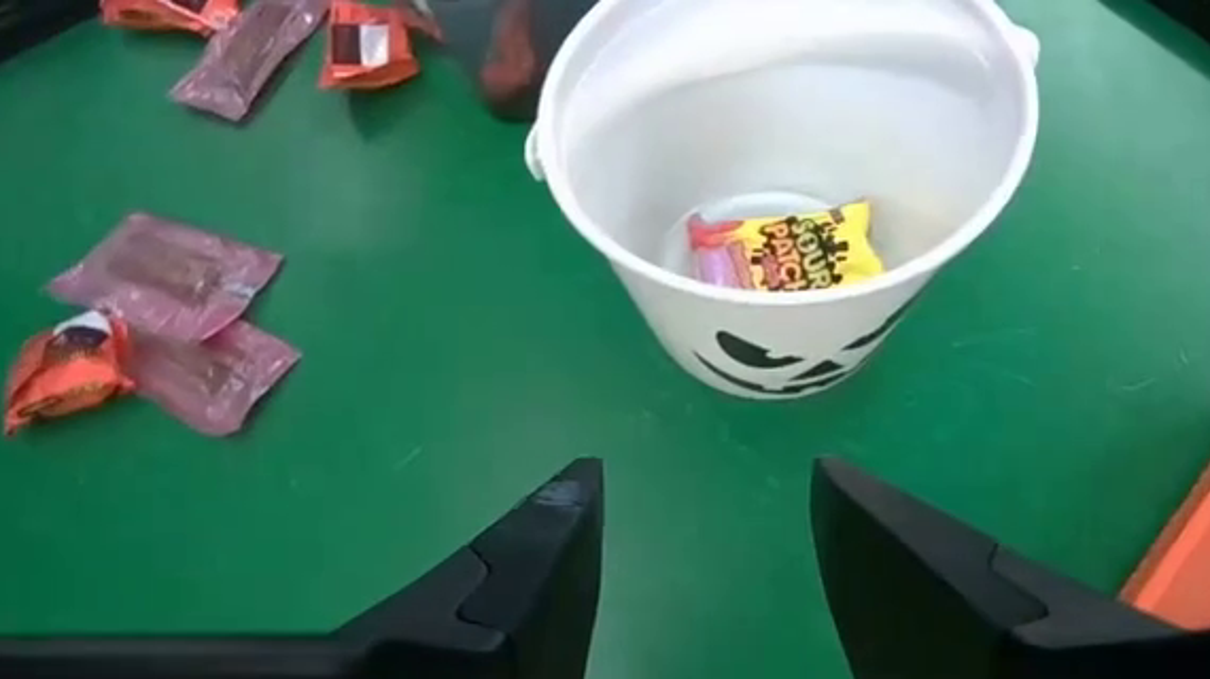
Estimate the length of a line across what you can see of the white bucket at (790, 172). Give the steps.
Actual size: about 12.5 cm
Edges: (555, 200), (1009, 200)
Apparent size = 1009 - 555 = 454 px
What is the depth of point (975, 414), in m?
0.280
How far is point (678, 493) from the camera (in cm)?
28.2
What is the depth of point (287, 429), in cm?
31.3
